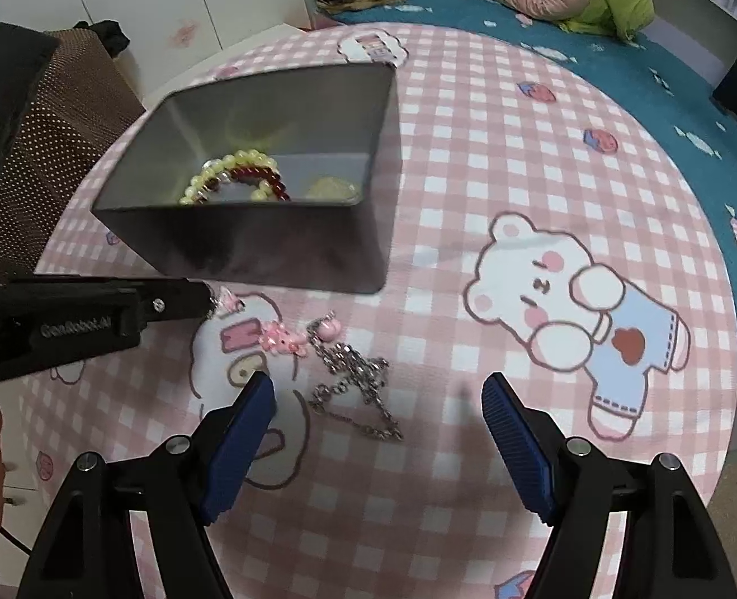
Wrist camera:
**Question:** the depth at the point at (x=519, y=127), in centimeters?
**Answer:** Roughly 19.8 cm

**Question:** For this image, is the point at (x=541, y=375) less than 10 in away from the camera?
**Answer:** Yes

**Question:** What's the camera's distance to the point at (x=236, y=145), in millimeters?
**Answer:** Roughly 204 mm

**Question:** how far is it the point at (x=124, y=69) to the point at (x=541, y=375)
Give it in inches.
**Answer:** Roughly 57.0 in

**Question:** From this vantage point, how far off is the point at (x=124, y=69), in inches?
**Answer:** Roughly 31.4 in

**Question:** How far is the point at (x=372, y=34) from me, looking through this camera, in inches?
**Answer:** Roughly 10.8 in

